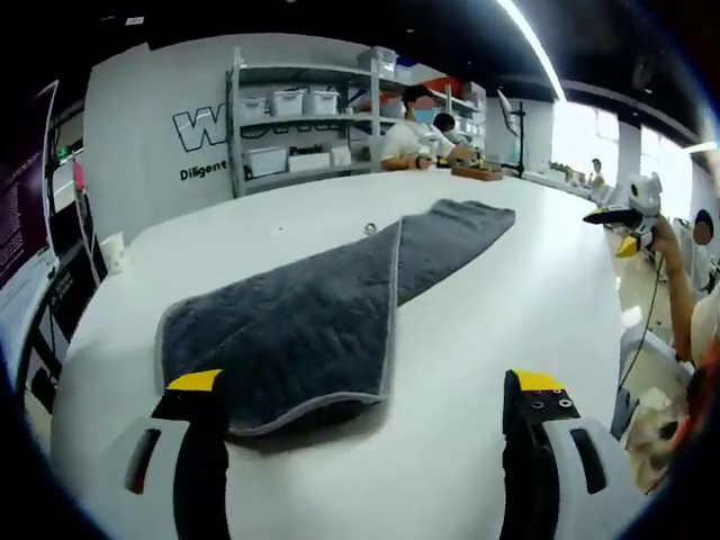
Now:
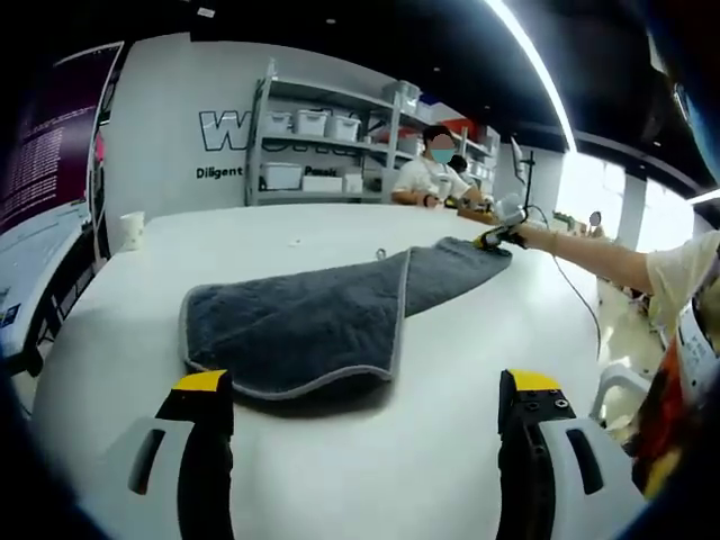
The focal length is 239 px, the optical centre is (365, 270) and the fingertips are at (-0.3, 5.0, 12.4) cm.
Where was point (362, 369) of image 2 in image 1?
[342, 397]
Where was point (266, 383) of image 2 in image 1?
[245, 414]
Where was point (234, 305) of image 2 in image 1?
[209, 319]
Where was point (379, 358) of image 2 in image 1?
[369, 364]
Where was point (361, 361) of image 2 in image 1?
[346, 376]
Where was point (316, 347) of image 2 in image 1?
[294, 361]
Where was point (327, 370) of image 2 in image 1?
[308, 394]
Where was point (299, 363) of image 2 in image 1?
[278, 385]
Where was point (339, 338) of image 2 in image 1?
[319, 346]
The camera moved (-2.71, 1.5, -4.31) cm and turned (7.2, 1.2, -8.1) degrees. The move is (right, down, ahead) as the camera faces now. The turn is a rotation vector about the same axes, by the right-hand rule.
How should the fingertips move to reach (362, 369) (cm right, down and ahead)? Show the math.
Match in image 1: (342, 397)
Lens distortion: small
Without the rotation = (342, 397) rotated by (-7.2, -1.2, 8.1) degrees = (314, 433)
Parallax in y = 433 - 369 = 64 px
Pixels from centre = 433 - 270 = 163 px
Depth = (focal length * move down - pixels from centre * move ahead) / parallax = (239 * 1.5 - 163 * (-4.31)) / 64 = (358.5 - (-702.53)) / 64 = 1061.03 / 64 = 16.6 cm
Right of the camera: about -0.2 cm
Down from the camera: about 7.4 cm
Offset = (right, down, depth) - fingertips = (-0.2, 7.4, 16.6) - (-0.3, 5.0, 12.4) = (0.1, 2.4, 4.2) cm
Would the fingertips close on that exact spot? no
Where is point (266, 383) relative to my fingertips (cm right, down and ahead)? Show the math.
Match in image 1: (245, 414)
Lens distortion: too large to triangulate
Estimated depth: about 16.0 cm
Right of the camera: about -7.7 cm
Down from the camera: about 8.8 cm
Offset = (right, down, depth) - fingertips = (-7.7, 8.8, 16.0) - (-0.3, 5.0, 12.4) = (-7.4, 3.8, 3.6) cm
Would the fingertips close on that exact spot? no
